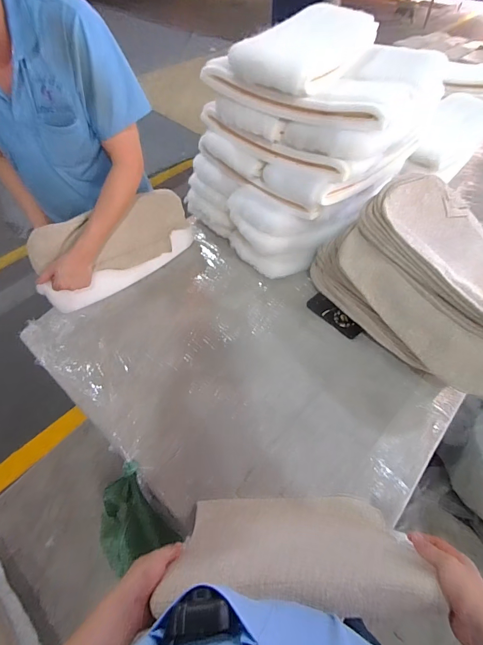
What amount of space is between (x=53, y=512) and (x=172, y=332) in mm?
997

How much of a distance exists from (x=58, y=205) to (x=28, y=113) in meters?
0.239

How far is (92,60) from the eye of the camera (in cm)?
69.8

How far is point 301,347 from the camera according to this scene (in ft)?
2.954

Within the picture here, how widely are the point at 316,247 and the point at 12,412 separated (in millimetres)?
1606

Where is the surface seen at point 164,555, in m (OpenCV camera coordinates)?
(-0.124, 0.377, 0.558)

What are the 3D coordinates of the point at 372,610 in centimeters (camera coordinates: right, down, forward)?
(16.9, 37.1, 44.5)

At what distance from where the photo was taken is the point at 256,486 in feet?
2.336

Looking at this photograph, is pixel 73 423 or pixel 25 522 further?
pixel 73 423

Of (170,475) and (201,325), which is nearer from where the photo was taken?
(170,475)

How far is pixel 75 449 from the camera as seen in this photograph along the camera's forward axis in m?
1.514

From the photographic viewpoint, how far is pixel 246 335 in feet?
3.050

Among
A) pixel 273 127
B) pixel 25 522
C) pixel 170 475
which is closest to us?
pixel 170 475

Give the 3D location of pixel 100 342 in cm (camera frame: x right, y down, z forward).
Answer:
(-37.7, 5.5, 92.2)

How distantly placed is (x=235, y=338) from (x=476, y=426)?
3.377 feet

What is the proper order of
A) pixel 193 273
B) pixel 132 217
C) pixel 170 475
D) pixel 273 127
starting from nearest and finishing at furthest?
1. pixel 170 475
2. pixel 273 127
3. pixel 132 217
4. pixel 193 273

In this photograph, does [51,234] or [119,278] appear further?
[119,278]

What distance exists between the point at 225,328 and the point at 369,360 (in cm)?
38.4

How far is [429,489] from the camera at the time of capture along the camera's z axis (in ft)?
4.323

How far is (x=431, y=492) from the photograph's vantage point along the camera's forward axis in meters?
1.313

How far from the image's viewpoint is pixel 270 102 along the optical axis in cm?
77.9

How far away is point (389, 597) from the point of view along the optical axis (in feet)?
1.482

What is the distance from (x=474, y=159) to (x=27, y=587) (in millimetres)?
2425
